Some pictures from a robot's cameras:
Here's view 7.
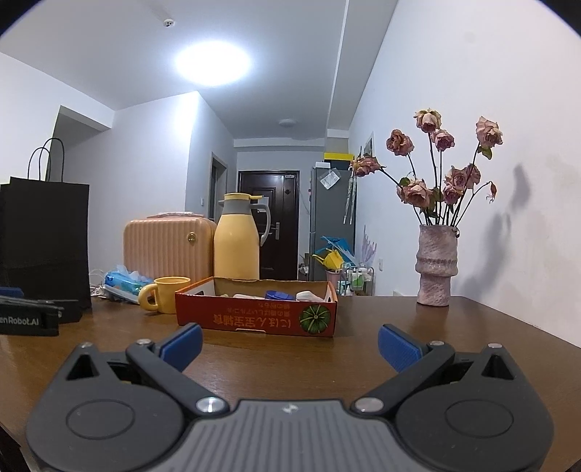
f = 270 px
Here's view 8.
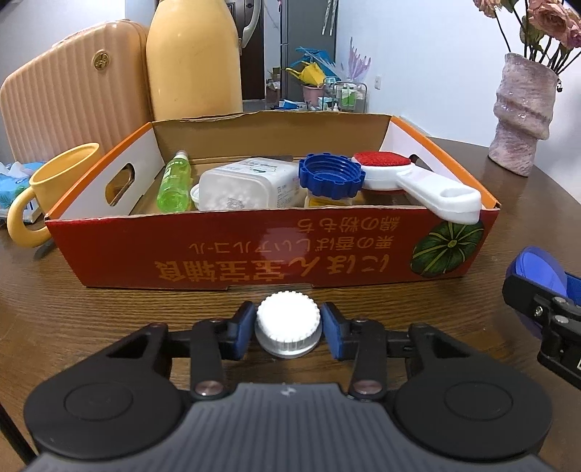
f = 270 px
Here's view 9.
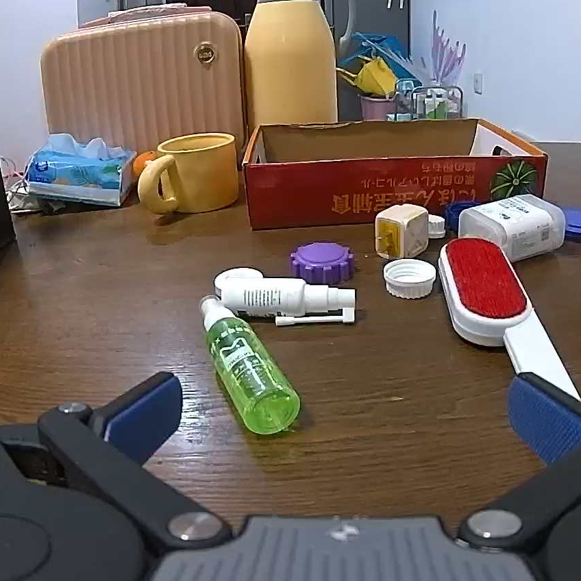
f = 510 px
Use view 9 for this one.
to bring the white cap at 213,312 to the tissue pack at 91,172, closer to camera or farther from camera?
farther
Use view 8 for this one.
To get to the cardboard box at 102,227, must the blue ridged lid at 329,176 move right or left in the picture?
left
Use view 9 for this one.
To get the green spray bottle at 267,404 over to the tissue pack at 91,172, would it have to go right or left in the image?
left
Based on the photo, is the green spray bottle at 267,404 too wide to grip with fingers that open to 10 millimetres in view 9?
yes
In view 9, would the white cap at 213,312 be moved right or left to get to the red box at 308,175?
right
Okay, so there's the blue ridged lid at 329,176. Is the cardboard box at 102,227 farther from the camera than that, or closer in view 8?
closer
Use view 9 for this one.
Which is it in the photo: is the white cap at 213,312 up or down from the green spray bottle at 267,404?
up
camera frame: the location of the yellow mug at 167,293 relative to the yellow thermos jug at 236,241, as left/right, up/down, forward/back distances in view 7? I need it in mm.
left: 139, then down: 134, then back: 162
